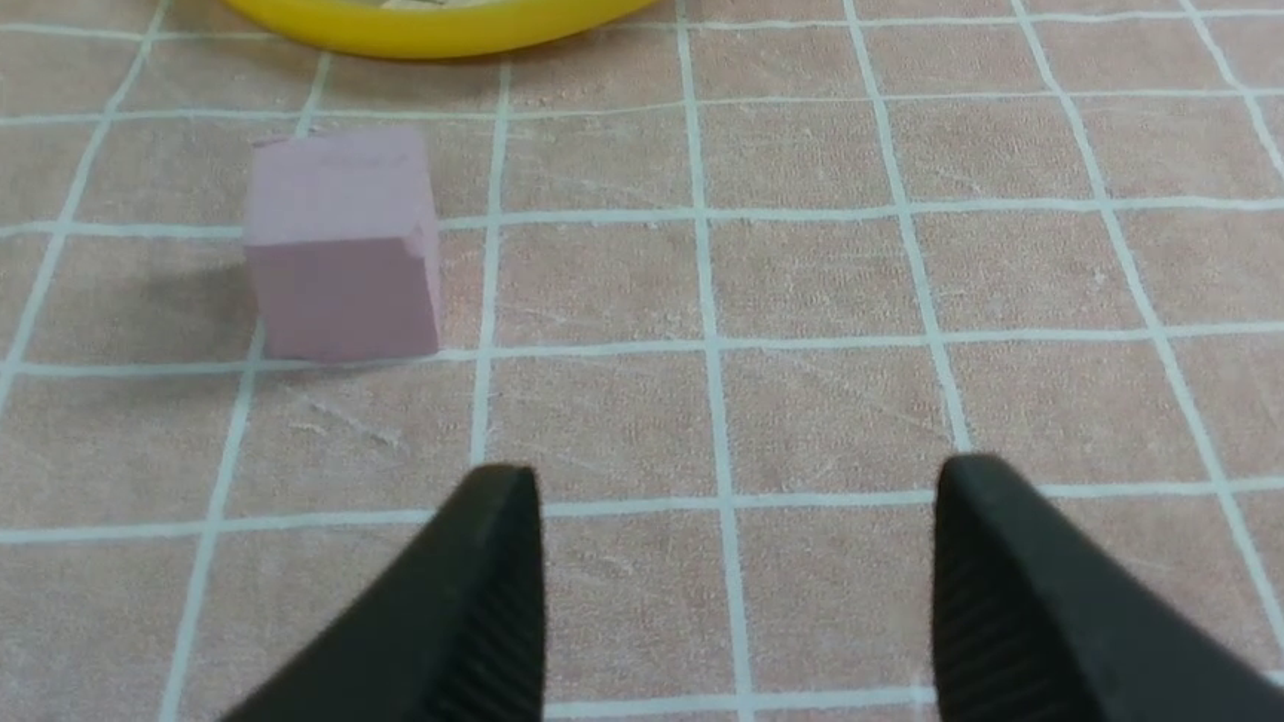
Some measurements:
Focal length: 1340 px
Query: I'd like the distance from the camera to the pink cube.
A) 17 inches
B) 10 inches
Result: B
